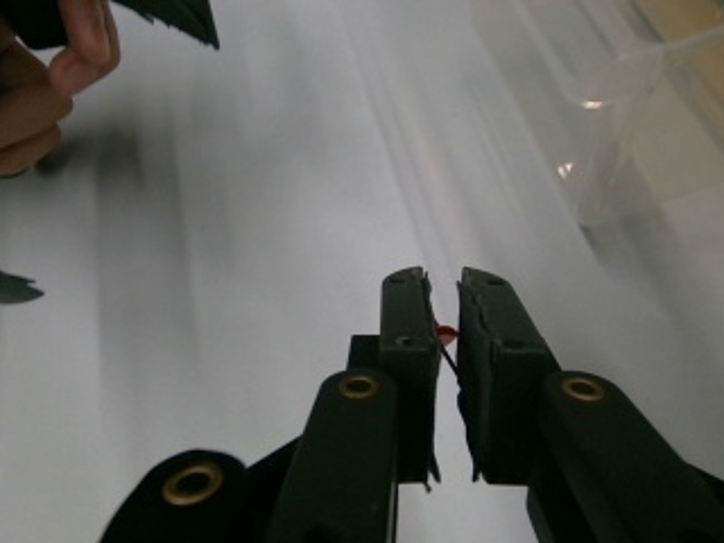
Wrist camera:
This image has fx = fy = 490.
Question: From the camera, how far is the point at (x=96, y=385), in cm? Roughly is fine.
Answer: 20 centimetres

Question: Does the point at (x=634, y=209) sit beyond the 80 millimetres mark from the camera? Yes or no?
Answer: yes

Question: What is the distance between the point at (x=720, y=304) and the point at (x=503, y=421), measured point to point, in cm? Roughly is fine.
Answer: 14 centimetres

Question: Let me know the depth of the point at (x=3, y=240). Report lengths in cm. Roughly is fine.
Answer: 24 centimetres

